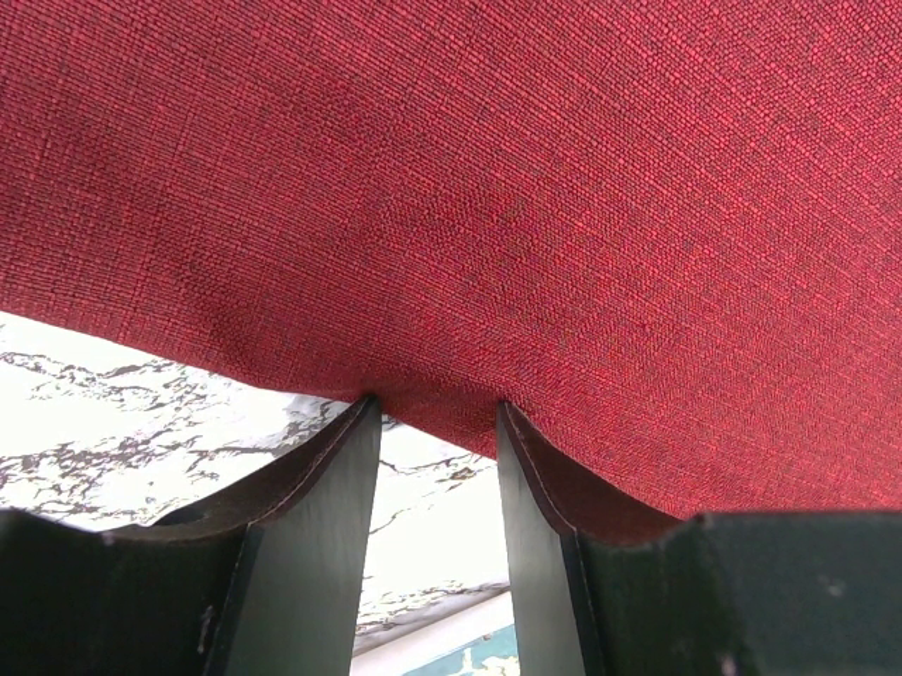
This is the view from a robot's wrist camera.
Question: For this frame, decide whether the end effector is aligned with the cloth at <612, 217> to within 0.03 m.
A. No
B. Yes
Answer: A

